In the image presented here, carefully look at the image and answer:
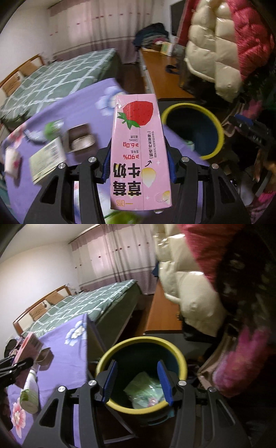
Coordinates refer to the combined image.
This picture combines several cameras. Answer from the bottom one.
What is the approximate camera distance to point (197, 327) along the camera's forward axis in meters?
0.198

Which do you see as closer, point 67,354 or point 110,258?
point 67,354

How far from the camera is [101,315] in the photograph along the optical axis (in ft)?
3.145

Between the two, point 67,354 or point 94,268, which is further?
point 94,268

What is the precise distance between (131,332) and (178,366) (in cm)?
139.9

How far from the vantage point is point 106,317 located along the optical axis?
1002 millimetres

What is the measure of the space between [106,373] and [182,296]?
203mm

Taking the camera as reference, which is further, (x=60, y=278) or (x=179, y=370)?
(x=60, y=278)

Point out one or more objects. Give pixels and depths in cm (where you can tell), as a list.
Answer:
- bin [141,344]: 34.4 cm
- white bottle [30,389]

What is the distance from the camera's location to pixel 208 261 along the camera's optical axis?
0.081 meters

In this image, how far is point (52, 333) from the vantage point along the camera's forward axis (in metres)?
0.401

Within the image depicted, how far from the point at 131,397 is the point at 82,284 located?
3654 millimetres

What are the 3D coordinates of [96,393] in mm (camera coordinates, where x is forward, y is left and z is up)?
(69, 31, -44)

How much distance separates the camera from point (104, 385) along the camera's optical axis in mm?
76

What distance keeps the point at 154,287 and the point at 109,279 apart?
131.3 centimetres

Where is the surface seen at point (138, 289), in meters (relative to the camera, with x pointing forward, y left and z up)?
(1.929, -0.022, 0.913)

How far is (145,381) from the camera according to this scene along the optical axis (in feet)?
1.247

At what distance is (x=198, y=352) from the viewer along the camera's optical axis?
0.538 m
